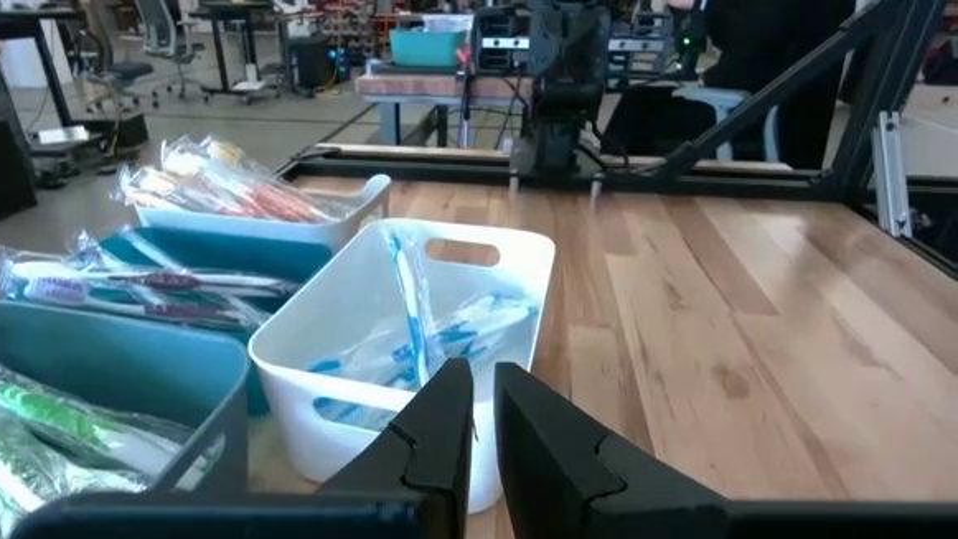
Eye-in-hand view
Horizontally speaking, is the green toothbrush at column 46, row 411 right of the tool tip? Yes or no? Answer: no
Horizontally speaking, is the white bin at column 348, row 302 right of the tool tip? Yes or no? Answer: no
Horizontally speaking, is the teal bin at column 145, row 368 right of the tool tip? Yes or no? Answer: no
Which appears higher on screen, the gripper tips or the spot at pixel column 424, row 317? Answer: the spot at pixel column 424, row 317
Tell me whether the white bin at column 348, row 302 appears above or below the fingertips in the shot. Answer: above
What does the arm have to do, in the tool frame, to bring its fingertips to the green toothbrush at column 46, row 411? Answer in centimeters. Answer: 19.4 left; 7.9 down; 12.0 forward
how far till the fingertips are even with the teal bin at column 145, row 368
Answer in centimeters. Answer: 16.8
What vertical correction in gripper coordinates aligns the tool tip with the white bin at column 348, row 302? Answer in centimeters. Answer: 7.5 down
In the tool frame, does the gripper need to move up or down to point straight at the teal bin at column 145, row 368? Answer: down
